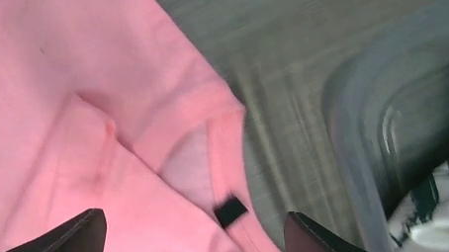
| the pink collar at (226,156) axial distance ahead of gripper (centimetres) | 8.7 |
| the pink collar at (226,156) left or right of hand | right |
